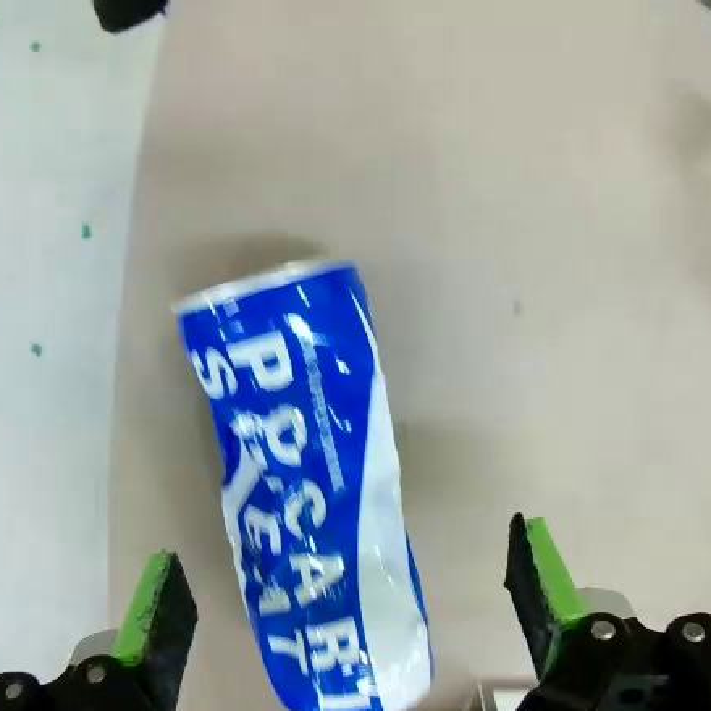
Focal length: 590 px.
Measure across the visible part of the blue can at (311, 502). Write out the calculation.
Physical size ≈ 4.9 cm
Edge pixels: (224, 523), (397, 483)
Apparent size = sqrt((397 - 224)^2 + (523 - 483)^2) = 178 px
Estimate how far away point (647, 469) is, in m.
0.204
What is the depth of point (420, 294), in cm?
18.8
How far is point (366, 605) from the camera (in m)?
0.151
